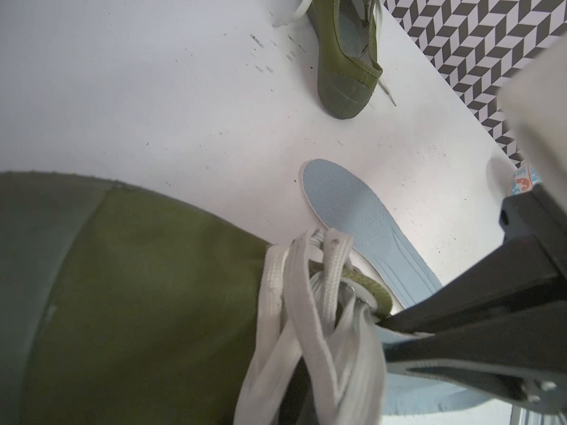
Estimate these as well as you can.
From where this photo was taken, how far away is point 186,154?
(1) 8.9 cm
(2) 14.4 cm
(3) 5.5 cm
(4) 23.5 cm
(4) 23.5 cm
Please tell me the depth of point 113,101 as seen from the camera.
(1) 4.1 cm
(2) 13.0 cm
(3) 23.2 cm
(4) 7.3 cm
(3) 23.2 cm
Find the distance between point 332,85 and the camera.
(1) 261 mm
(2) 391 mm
(1) 261 mm
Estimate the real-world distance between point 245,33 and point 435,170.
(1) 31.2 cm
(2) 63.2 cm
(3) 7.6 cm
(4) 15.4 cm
(1) 31.2 cm
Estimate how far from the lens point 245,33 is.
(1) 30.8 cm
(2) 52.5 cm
(1) 30.8 cm
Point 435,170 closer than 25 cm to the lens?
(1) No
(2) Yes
(1) No
